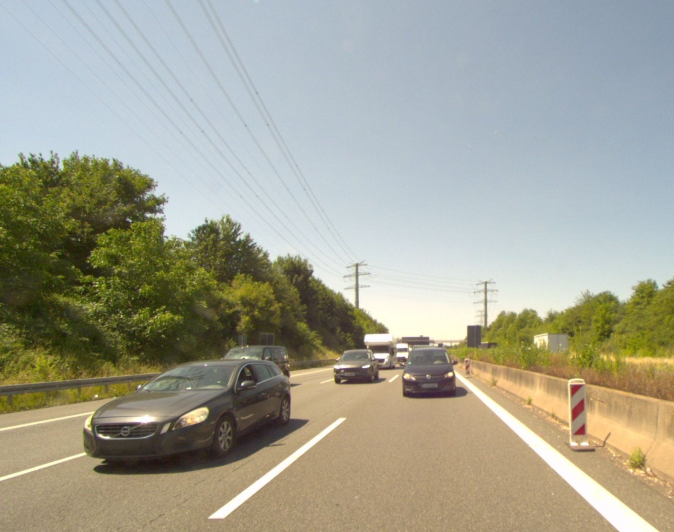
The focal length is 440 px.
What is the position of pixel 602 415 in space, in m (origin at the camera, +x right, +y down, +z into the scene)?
(4.14, 2.26, 5.88)

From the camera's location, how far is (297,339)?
59425 millimetres

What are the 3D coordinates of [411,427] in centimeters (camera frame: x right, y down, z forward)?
(157, 339, 869)

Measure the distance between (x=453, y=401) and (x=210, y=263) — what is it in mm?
40828

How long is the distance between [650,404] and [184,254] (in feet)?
92.0

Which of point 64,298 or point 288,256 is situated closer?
point 64,298

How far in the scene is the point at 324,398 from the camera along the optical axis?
1527cm

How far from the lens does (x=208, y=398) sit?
7182mm

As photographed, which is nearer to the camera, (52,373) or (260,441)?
(260,441)

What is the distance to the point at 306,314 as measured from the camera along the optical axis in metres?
68.2

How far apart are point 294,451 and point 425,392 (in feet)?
22.4

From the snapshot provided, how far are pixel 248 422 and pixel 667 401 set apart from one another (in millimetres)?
6421

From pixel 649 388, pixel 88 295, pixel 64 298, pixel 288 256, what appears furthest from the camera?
pixel 288 256

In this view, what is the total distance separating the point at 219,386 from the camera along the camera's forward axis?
367 inches

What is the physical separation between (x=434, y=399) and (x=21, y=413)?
12.7 meters

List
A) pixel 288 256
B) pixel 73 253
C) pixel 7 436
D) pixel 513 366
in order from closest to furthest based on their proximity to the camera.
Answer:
pixel 7 436 → pixel 513 366 → pixel 73 253 → pixel 288 256

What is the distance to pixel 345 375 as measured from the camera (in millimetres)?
20303

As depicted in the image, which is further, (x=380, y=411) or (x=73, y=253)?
(x=73, y=253)

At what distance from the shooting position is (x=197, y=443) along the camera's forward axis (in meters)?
6.08

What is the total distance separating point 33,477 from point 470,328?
34509 millimetres

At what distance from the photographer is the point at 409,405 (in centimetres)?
1218

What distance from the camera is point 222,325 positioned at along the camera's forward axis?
3879 cm

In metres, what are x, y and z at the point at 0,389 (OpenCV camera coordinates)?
(-11.44, 4.50, 17.35)
